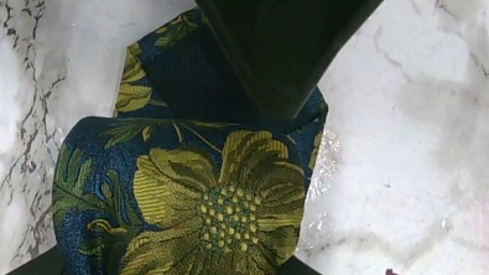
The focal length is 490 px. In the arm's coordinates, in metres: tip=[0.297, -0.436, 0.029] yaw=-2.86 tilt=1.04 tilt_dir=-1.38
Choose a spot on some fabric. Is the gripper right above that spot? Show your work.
Fabric: at (178, 190)
Going straight down, the gripper lands at: (181, 231)
Offset right in the image ≈ -0.008 m
Offset up in the image ≈ 0.006 m
Image right, in the arm's axes = (cos(yaw), sin(yaw)) = (cos(-2.86), sin(-2.86)) = (-0.961, -0.278)
Image up, in the arm's axes = (-sin(yaw), cos(yaw)) = (0.278, -0.961)
Move = offset right × image right + offset up × image up = -0.008 × (-0.961, -0.278) + 0.006 × (0.278, -0.961) = (0.009, -0.004) m
New position = tip + move = (0.297, -0.436) + (0.009, -0.004) = (0.306, -0.440) m
Length of the move = √(0.009² + (-0.004)²) = 0.010 m
Lined up (within 0.02 m)? 0.010 < 0.02, so yes
